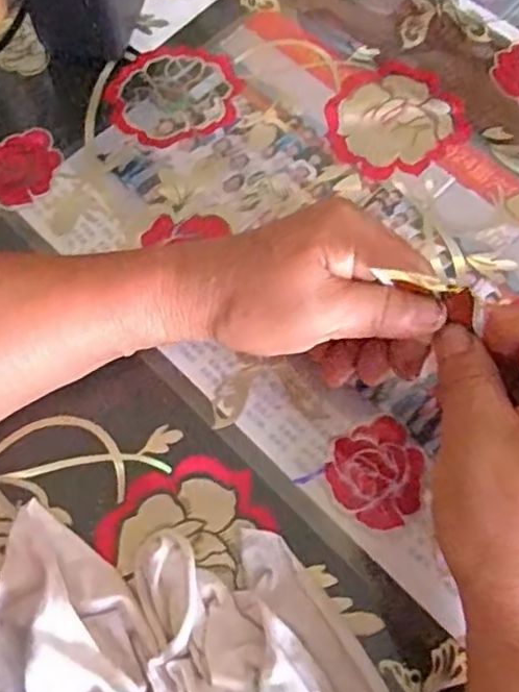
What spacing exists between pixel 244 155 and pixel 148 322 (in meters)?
0.140

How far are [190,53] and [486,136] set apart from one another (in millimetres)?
176

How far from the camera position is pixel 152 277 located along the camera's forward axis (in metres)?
0.271

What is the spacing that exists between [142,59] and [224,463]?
0.241 metres

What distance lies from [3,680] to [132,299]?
153 millimetres

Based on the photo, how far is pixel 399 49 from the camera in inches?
15.65

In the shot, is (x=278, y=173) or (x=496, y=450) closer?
(x=496, y=450)

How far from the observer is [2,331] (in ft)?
0.874

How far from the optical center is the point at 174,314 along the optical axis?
0.272 meters

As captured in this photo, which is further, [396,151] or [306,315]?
[396,151]

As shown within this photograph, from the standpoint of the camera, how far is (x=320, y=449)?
1.026ft

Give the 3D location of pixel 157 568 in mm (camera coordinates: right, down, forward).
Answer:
(-41, 87, 272)

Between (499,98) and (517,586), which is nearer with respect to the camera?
(517,586)

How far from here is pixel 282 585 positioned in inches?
11.46

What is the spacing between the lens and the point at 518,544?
229 millimetres

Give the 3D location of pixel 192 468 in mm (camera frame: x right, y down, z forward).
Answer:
(-32, 54, 308)

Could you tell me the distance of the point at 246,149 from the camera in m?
0.370

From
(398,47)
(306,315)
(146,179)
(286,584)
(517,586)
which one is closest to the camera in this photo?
(517,586)

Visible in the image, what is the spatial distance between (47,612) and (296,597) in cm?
10.3

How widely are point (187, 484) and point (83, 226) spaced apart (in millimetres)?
146

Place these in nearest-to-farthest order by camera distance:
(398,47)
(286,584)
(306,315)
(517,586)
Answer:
(517,586), (306,315), (286,584), (398,47)

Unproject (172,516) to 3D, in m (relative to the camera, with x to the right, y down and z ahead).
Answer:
(-0.040, 0.074, 0.301)

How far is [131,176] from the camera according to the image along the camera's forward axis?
14.21 inches
